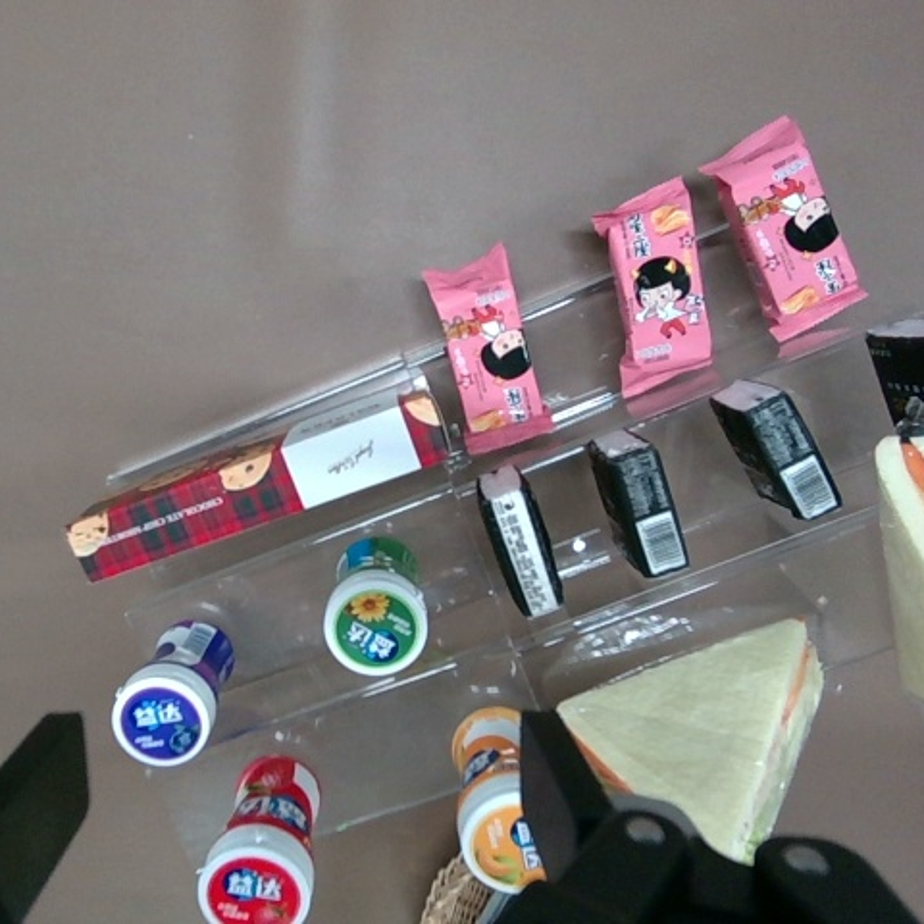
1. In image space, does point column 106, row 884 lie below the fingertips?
yes
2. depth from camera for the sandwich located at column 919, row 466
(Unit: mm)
356
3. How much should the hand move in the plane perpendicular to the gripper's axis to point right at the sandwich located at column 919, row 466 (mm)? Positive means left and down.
-281, -25
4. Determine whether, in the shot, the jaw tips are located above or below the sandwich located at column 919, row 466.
below
